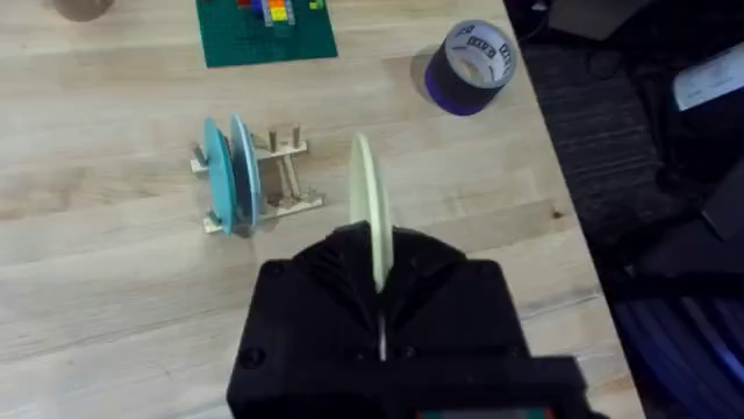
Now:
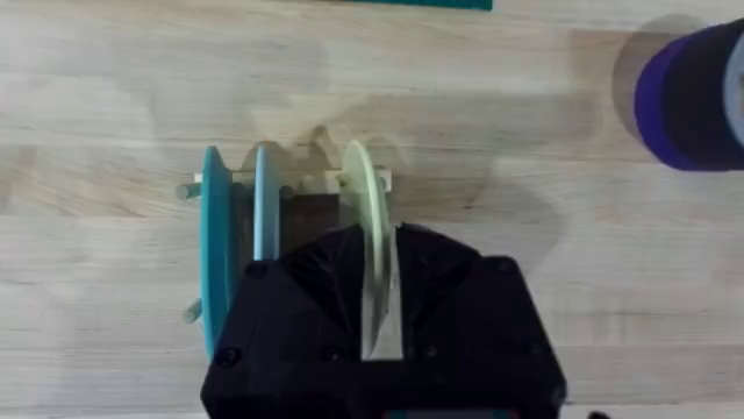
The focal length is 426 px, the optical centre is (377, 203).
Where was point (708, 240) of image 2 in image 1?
[491, 149]
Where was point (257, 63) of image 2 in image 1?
[216, 99]
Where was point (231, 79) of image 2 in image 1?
[203, 110]
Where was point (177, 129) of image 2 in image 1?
[174, 142]
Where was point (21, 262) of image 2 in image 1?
[80, 239]
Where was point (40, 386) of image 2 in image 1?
[100, 321]
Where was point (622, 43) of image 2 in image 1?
[410, 61]
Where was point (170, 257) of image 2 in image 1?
[180, 217]
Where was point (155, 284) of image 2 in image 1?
[173, 235]
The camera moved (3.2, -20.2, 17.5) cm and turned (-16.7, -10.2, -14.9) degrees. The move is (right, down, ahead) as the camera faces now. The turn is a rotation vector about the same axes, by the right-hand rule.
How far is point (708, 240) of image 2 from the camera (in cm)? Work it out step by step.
Match in image 1: (491, 149)
Lens distortion: small
With the camera's turn undone = (491, 149) rotated by (16.7, 10.2, 14.9) degrees = (619, 54)
Parallax in y = 54 − 240 = -186 px
Pixels from centre = 54 − 203 = -149 px
Depth = (focal length × move down − pixels from centre × move ahead) ÷ parallax = (426 × (-20.2) − (-149) × 17.5) ÷ (-186) = (-8605.2 − (-2607.5)) ÷ (-186) = -5997.7 ÷ (-186) = 32.2 cm
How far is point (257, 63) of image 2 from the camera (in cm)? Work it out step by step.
Match in image 1: (216, 99)
Lens distortion: small
With the camera's turn undone = (216, 99) rotated by (16.7, 10.2, 14.9) degrees = (333, -71)
Parallax in y = -71 − 63 = -134 px
Pixels from centre = -71 − 203 = -274 px
Depth = (focal length × move down − pixels from centre × move ahead) ÷ parallax = (426 × (-20.2) − (-274) × 17.5) ÷ (-134) = (-8605.2 − (-4795)) ÷ (-134) = -3810.2 ÷ (-134) = 28.4 cm
